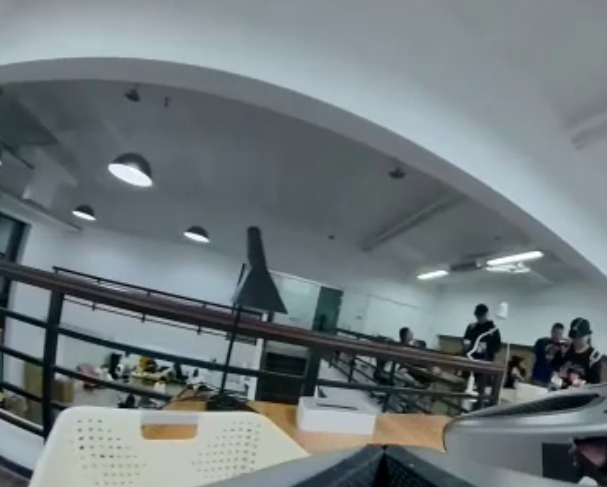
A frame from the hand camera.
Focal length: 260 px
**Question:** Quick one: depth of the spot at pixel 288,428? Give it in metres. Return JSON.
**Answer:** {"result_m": 0.57}

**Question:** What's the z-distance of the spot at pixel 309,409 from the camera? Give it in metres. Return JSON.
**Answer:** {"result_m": 0.59}

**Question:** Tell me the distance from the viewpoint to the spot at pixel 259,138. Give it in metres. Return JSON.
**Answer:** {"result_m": 3.70}

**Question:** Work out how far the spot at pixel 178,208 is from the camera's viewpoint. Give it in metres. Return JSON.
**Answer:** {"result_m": 5.70}

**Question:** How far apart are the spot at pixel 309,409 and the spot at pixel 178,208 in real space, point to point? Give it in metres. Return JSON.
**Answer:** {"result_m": 5.86}

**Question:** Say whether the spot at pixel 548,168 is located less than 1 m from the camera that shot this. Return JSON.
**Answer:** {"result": false}

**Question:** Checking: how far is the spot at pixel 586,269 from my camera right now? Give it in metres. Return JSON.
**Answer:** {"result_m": 1.68}

